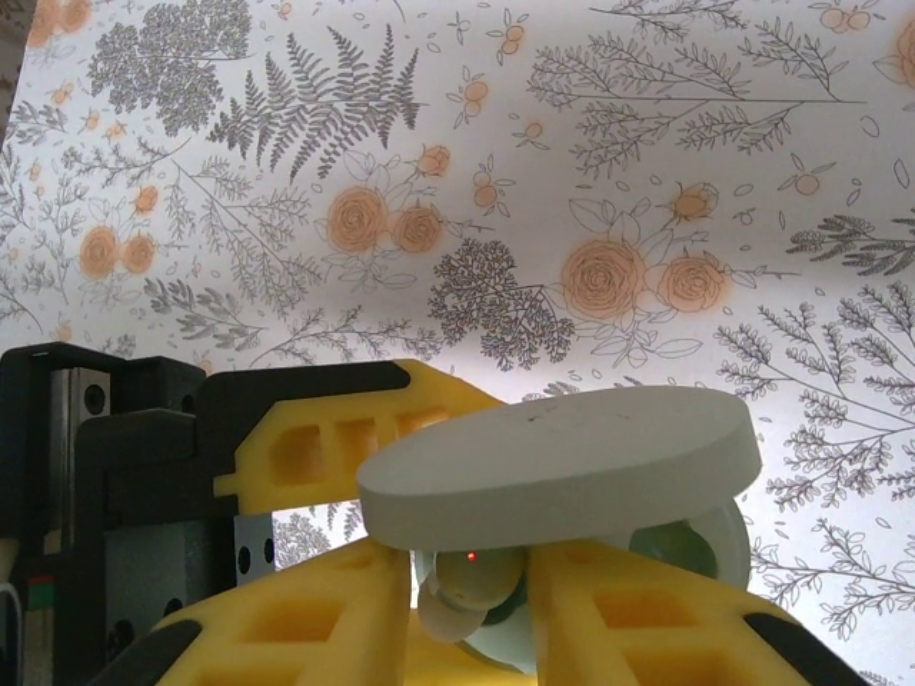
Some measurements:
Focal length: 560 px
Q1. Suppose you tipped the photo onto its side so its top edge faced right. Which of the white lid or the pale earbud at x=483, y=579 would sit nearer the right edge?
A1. The white lid

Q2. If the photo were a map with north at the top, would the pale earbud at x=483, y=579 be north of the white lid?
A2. No

